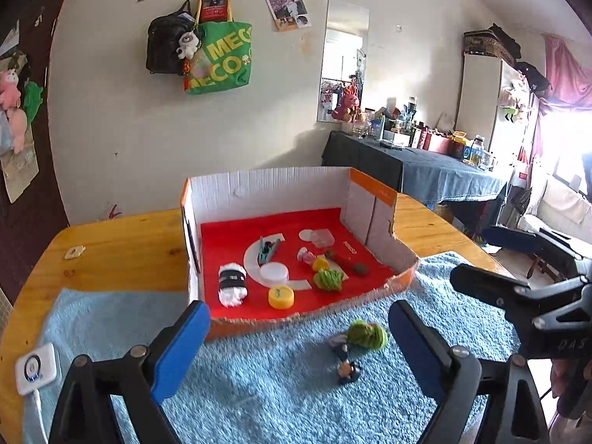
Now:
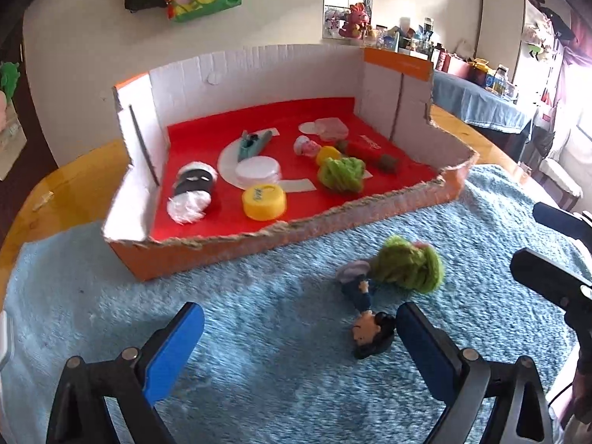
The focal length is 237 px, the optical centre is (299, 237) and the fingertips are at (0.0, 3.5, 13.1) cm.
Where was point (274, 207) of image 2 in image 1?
[288, 301]
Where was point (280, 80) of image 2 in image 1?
[287, 196]
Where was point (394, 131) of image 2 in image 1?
[368, 238]
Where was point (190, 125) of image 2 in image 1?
[219, 226]
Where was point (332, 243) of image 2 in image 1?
[321, 322]
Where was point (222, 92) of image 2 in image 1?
[244, 202]
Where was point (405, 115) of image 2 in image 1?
[376, 228]
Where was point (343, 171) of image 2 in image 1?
[329, 279]
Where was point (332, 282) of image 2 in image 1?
[323, 345]
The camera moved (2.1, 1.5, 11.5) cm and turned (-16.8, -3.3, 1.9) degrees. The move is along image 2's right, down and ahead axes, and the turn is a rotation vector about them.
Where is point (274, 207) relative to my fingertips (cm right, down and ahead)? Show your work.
Same point in image 1: (288, 301)
Lens distortion: small
Corrected for the turn = (288, 301) rotated by (16.8, 3.3, -1.9) degrees = (303, 230)
Parallax in x = 303 - 274 = 29 px
Pixels from centre = 303 - 299 = 4 px
Depth = (focal length · move right - pixels from centre · move ahead) / parallax = (237 · 2.1 - 4 · 11.5) / 29 = (497.7 - 46) / 29 = 451.7 / 29 = 15.6 cm
Right of the camera = (x - centre x) · depth / focal length = (274 - 299) · 15.6 / 237 = -1.6 cm
Down from the camera = (y - centre y) · depth / focal length = (207 - 237) · 15.6 / 237 = -2.0 cm
From the fingertips = (right, down, depth) - fingertips = (-1.6, -2.0, 15.6) - (0.0, 3.5, 13.1) = (-1.6, -5.5, 2.5) cm
Between the fingers? no
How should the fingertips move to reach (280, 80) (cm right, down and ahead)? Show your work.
Same point in image 1: (287, 196)
Lens distortion: too large to triangulate
Depth ≈ 24.8 cm
Right of the camera ≈ -2.5 cm
Down from the camera ≈ -19.6 cm
From the fingertips = (right, down, depth) - fingertips = (-2.5, -19.6, 24.8) - (0.0, 3.5, 13.1) = (-2.5, -23.1, 11.7) cm
Between the fingers? no
